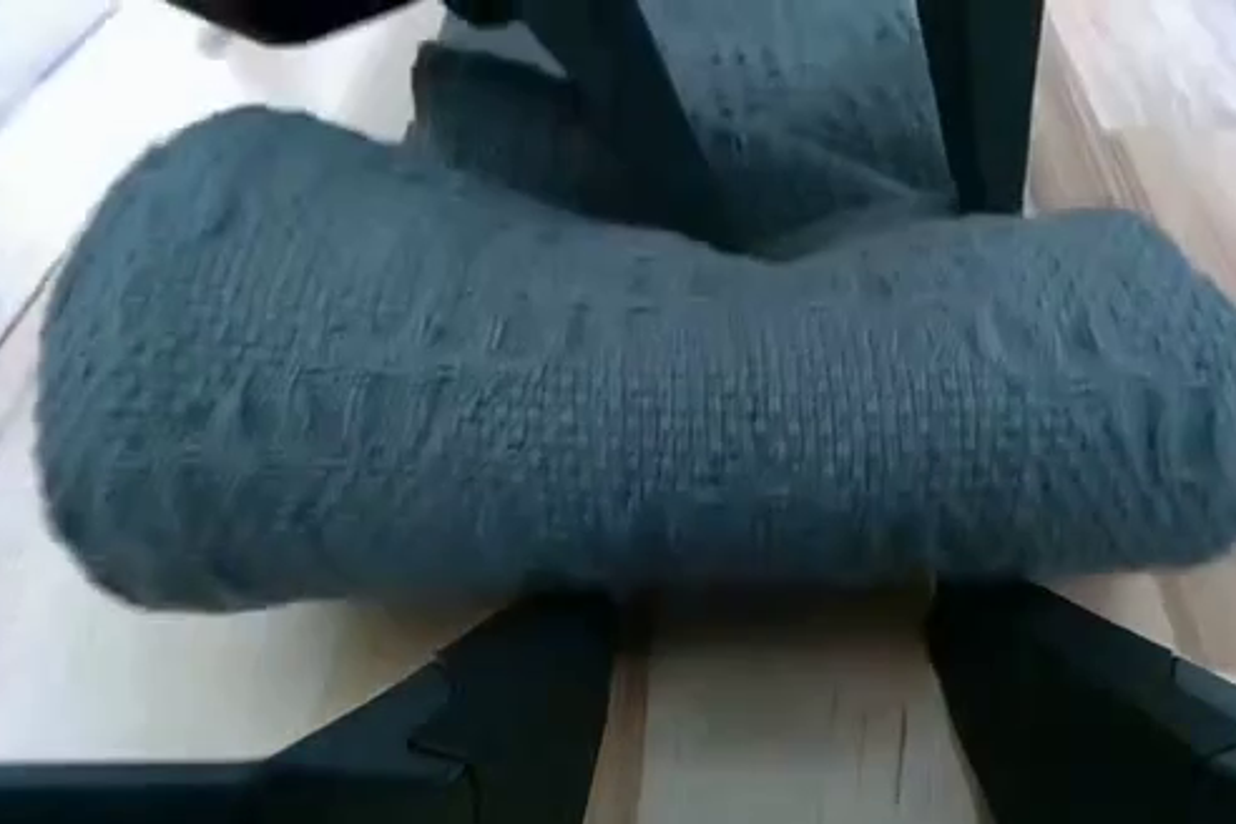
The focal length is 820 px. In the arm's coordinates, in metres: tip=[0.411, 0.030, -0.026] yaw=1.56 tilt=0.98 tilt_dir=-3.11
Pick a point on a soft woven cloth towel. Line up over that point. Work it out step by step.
Soft woven cloth towel: at (656, 430)
Spot straight below the gripper: (788, 593)
Error right in the image: about -0.015 m
Error up in the image: about 0.004 m
Image right, in the arm's axes = (cos(yaw), sin(yaw)) = (cos(1.56), sin(1.56)) = (0.011, 1.000)
Image up, in the arm's axes = (-sin(yaw), cos(yaw)) = (-1.000, 0.011)
Move = error right * image right + error up * image up = -0.015 * (0.011, 1.000) + 0.004 * (-1.000, 0.011) = (-0.004, -0.015) m
Target = tip + move = (0.411, 0.030) + (-0.004, -0.015) = (0.407, 0.015) m
Distance to move = sqrt((-0.004)^2 + (-0.015)^2) = 0.016 m
Lined up to begin with (within 0.02 m)? 0.016 < 0.02, so yes
